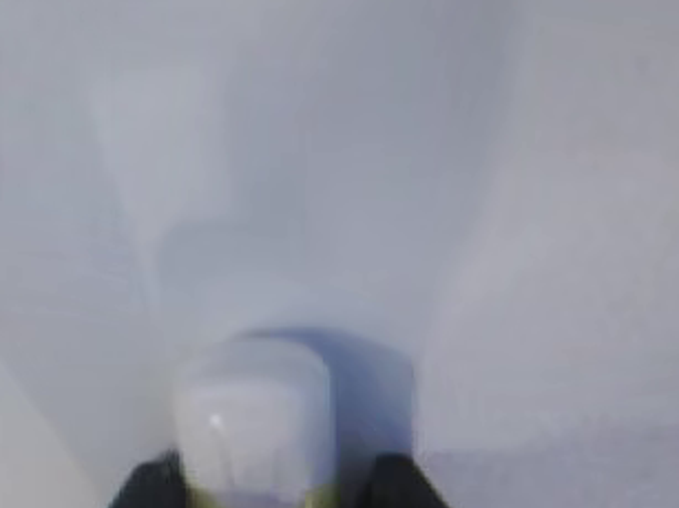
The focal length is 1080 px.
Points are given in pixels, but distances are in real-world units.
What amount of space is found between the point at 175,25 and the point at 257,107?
0.011 metres

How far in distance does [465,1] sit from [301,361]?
0.124ft

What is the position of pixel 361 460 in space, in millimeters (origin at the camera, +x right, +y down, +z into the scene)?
(2, 22, 117)

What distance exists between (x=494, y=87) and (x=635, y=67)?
1.2 cm

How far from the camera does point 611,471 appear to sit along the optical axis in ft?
0.378

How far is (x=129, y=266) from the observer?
0.110m

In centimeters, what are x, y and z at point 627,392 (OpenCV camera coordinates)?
(2.9, 1.4, 11.1)

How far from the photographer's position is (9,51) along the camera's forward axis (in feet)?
0.332

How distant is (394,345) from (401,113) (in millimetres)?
25

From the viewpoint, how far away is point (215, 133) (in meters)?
0.103

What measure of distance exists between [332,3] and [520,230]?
2.8cm

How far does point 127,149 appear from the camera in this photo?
105mm

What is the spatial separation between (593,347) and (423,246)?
0.020 metres

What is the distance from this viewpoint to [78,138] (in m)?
0.104

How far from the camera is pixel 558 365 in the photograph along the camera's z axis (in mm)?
111

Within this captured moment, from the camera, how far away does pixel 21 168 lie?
0.348 feet

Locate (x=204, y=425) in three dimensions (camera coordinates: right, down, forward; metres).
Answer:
(-0.013, 0.017, 0.107)

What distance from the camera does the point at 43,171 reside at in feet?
0.348
